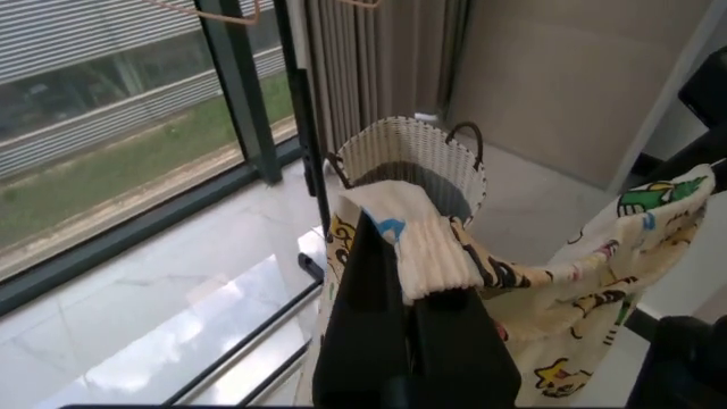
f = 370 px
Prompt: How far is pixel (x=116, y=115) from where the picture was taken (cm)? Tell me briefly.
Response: Pixel (x=116, y=115) has a depth from the camera of 124.5 centimetres.

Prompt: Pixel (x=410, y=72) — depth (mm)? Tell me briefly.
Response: The camera is separated from pixel (x=410, y=72) by 1793 millimetres.

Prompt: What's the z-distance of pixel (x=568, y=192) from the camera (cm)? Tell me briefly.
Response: The distance between the lens and pixel (x=568, y=192) is 156.5 centimetres.

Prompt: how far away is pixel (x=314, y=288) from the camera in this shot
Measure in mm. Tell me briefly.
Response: Pixel (x=314, y=288) sits 1233 millimetres from the camera.

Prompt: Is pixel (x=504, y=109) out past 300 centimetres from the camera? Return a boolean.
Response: False

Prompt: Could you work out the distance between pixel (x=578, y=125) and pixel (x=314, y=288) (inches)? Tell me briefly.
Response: The direct distance between pixel (x=578, y=125) and pixel (x=314, y=288) works out to 51.1 inches.

